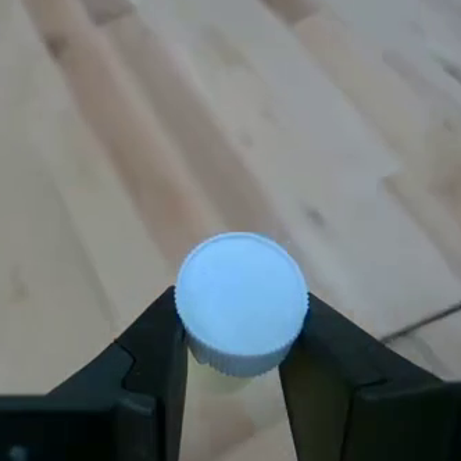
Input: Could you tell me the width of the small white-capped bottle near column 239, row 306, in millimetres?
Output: I'd estimate 25 millimetres.
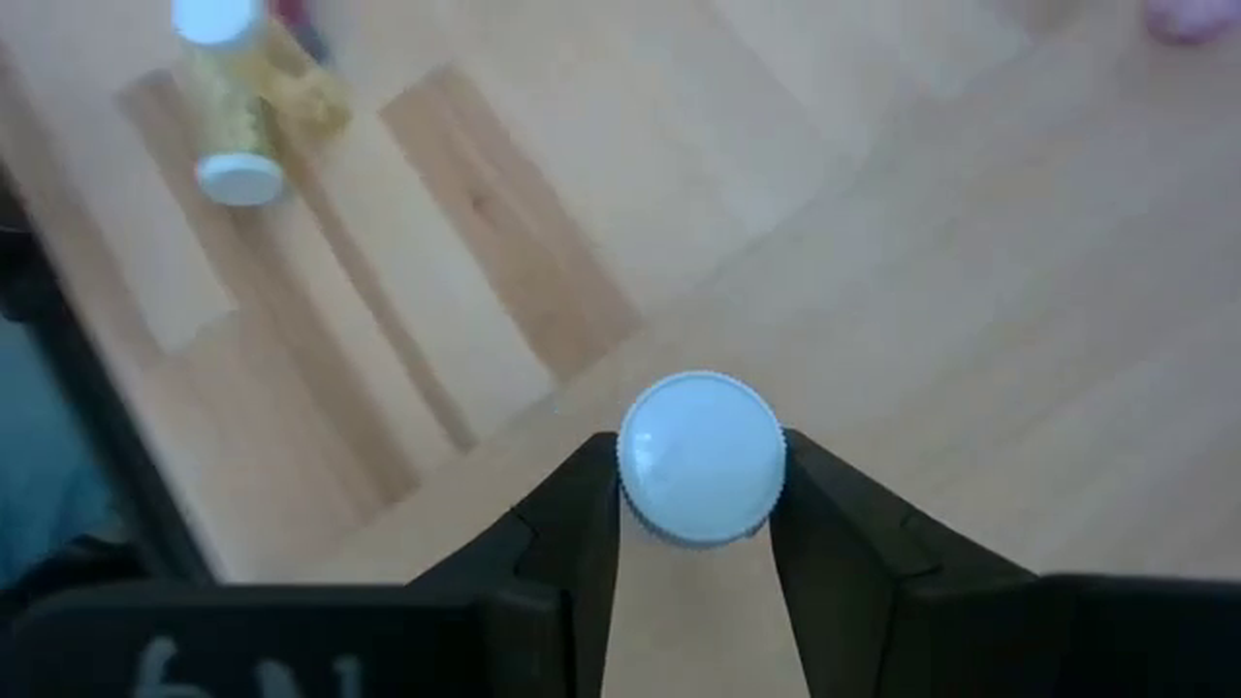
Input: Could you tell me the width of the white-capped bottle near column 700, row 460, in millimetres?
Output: I'd estimate 25 millimetres.
